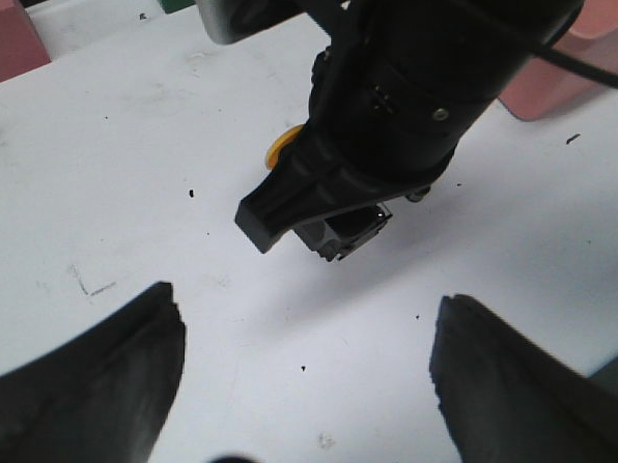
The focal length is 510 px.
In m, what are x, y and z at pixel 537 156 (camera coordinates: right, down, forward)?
(0.174, -0.057, 0.384)

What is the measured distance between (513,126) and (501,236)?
3.82 inches

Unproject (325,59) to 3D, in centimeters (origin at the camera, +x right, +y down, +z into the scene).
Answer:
(0.7, -7.5, 22.0)

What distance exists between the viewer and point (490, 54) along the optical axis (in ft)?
0.514

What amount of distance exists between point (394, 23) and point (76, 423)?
0.142 meters

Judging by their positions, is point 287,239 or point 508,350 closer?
point 508,350

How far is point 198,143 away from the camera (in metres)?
0.389

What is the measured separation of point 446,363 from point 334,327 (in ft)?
0.735

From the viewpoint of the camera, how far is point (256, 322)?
33.2 cm

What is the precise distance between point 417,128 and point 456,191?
0.643ft

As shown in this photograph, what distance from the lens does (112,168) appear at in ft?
1.247

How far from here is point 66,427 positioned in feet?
0.238

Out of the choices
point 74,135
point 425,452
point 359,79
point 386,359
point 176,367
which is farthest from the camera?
point 74,135

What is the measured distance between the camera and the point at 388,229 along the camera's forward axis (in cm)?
35.9

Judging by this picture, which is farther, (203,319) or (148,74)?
(148,74)

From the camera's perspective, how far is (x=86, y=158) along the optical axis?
38.3 centimetres

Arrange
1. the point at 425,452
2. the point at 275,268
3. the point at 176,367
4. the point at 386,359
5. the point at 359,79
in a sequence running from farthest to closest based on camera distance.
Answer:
the point at 275,268
the point at 386,359
the point at 425,452
the point at 359,79
the point at 176,367

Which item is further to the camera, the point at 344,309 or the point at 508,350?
the point at 344,309

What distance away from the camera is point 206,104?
15.93 inches

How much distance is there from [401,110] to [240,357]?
202 millimetres

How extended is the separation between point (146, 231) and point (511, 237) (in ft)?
0.839

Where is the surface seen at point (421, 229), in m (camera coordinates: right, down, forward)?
(0.080, -0.002, 0.359)

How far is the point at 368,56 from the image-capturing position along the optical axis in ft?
0.586
